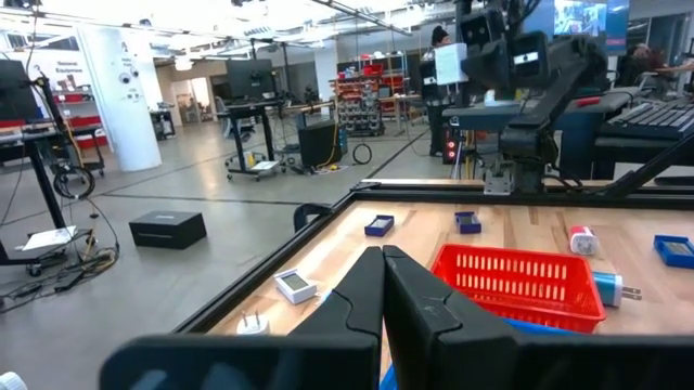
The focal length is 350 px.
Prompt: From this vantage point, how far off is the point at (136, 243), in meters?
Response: 2.87

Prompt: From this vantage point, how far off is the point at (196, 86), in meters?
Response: 5.53

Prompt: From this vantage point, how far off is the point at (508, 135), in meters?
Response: 0.65

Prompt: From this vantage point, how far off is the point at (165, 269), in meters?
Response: 2.39

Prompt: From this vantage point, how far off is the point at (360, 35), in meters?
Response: 4.97

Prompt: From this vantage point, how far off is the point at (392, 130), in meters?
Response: 5.54

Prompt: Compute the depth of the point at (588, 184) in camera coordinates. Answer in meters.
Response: 0.72

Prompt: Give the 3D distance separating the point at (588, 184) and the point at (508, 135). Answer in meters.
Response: 0.22

